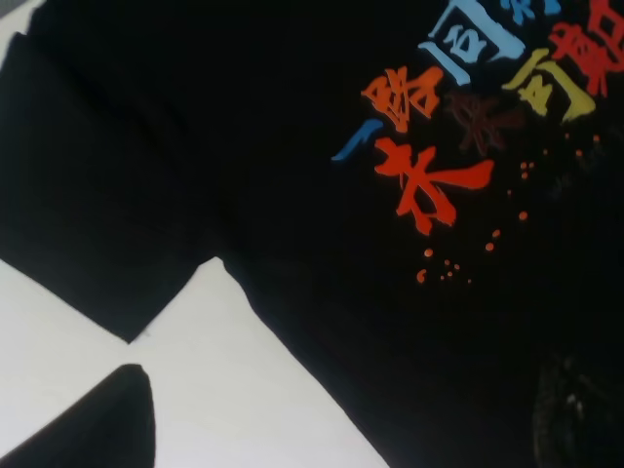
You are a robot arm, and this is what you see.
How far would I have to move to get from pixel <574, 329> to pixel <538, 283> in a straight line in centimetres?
3.0 cm
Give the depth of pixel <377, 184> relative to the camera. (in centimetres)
35.1 cm
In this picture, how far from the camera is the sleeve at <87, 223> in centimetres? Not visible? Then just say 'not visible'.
34.6 cm
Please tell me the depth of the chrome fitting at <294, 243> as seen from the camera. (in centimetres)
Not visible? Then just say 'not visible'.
not visible
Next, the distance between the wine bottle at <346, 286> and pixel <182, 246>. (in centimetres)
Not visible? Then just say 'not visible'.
not visible
